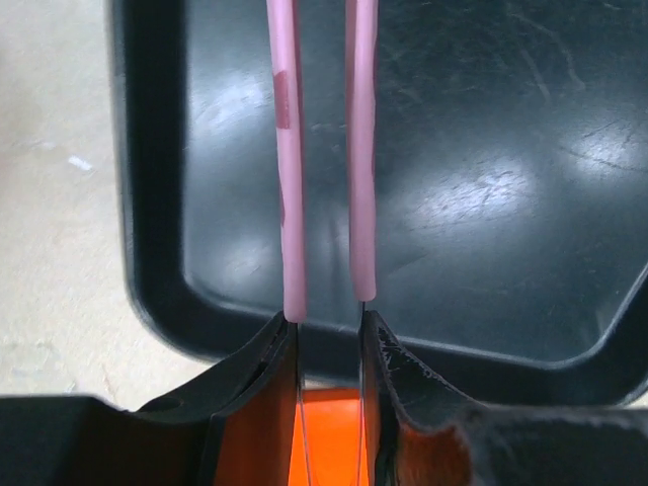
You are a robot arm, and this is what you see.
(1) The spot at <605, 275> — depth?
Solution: 190 mm
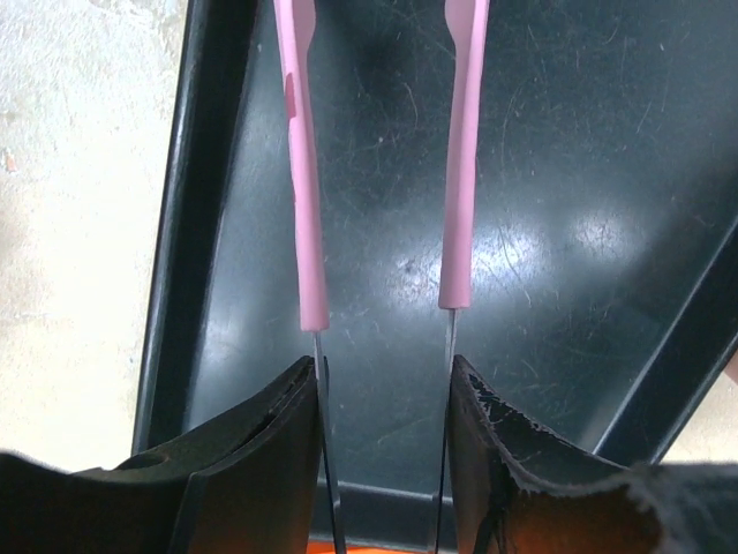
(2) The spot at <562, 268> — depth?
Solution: 212 mm
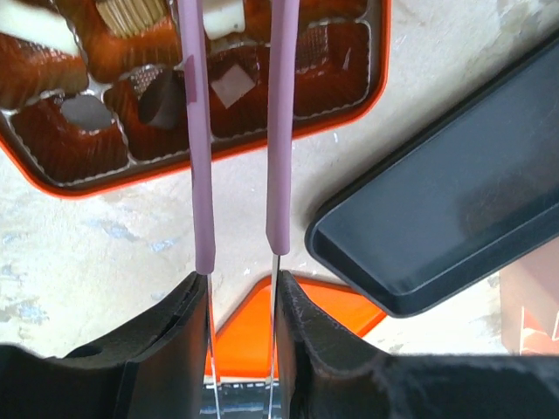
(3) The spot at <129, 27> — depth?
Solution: 161 mm
